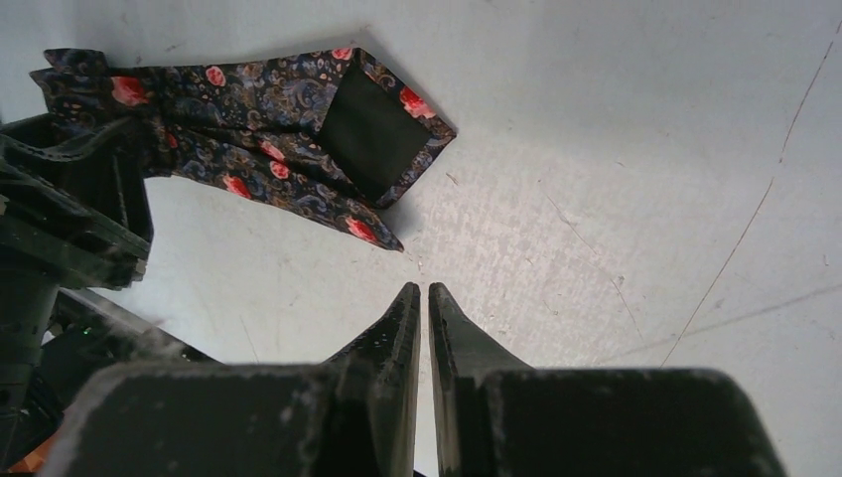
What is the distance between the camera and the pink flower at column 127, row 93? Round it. About 10 in.
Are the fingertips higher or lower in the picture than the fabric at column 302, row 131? Lower.
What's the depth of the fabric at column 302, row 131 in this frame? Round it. About 9 in.
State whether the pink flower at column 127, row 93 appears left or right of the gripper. Left.
